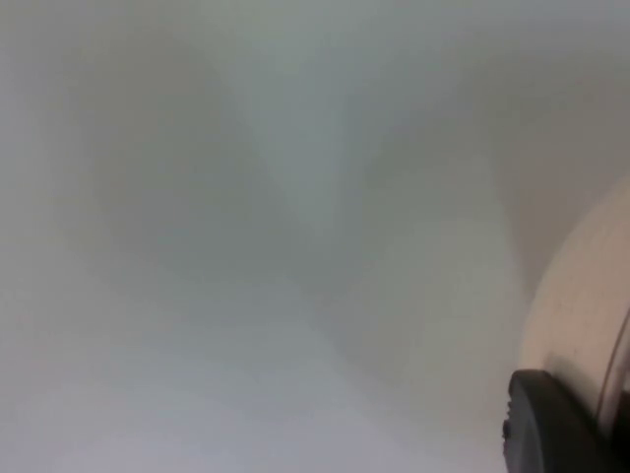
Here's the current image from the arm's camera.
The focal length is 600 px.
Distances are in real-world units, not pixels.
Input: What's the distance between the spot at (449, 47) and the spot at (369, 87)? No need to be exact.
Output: 3 cm
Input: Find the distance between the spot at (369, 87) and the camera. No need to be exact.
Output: 20 cm
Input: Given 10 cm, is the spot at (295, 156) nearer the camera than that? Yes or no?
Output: no
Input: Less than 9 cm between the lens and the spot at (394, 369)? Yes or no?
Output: no
